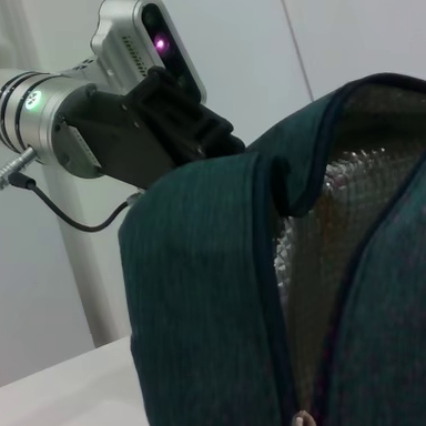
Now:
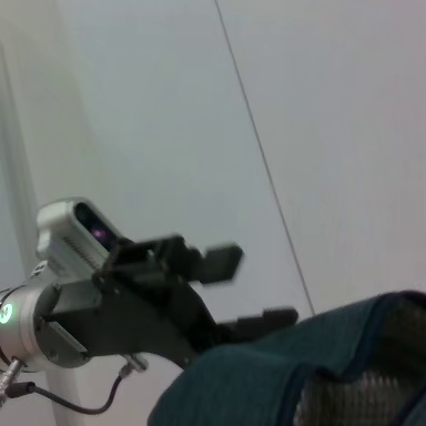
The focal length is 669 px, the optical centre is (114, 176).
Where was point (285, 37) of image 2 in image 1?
out of view
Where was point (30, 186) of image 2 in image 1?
[22, 10]
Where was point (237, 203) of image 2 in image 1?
[241, 3]
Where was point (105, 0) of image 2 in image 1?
out of view
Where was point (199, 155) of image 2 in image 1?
out of view
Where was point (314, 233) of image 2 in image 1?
[321, 26]
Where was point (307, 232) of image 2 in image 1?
[314, 26]
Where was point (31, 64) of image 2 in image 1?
out of view
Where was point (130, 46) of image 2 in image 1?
out of view
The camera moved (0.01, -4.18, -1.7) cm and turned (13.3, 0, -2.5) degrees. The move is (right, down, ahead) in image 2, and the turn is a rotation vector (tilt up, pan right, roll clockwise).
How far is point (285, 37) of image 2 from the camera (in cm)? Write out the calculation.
In image 1: out of view, so can't triangulate
Depth by eye ≈ 72.3 cm
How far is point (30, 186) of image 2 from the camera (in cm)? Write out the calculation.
In image 1: (22, 10)
Lens distortion: small
With the camera's turn undone = (22, 10) rotated by (-13.3, 0, 2.5) degrees = (29, 165)
Shift in y = 165 − 186 = -21 px
Pixels from centre = 165 − 176 = -11 px
Depth = (focal length × move down − pixels from centre × move ahead) ÷ shift = (669 × (-4.18) − (-11) × (-1.7)) ÷ (-21) = (-2796.42 − 18.7) ÷ (-21) = -2815.12 ÷ (-21) = 134.1 cm
